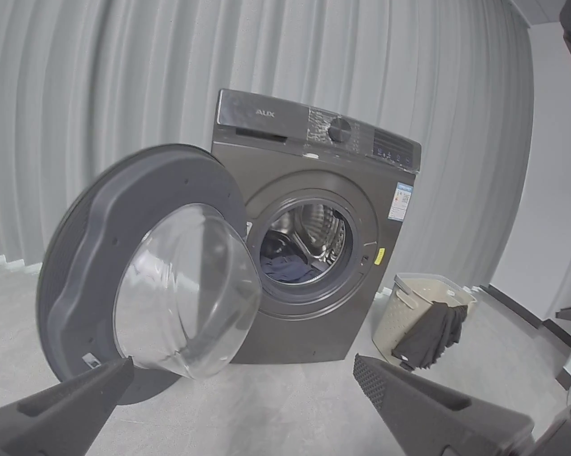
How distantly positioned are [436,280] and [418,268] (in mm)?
569

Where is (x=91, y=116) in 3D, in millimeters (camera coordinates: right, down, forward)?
(-819, -516, 744)

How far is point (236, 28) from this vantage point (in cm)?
85.4

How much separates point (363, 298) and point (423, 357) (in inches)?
14.79

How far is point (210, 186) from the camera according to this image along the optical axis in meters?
0.354

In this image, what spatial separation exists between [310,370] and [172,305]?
2.466ft

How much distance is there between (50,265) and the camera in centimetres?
15.3

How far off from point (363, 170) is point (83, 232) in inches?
24.43

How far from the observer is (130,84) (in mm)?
768

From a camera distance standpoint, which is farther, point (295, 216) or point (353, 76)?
point (353, 76)

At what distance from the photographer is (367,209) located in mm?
669

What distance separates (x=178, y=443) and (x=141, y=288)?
1.756 ft

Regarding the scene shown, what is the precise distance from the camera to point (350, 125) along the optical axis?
57.5cm

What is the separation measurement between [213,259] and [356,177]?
1.490 feet

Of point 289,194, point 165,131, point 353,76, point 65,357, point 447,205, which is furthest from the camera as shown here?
point 447,205

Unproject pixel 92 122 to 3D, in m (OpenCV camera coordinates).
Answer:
(-0.822, -0.490, 0.758)

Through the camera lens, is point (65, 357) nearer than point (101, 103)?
Yes

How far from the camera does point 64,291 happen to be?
6.41 inches

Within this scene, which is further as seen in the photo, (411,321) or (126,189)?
(411,321)

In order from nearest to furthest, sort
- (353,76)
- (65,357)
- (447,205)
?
(65,357) → (353,76) → (447,205)

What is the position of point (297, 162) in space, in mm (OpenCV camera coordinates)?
(31, -160, 566)

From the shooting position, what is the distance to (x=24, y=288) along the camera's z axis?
672mm

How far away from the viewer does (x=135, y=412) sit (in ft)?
1.474
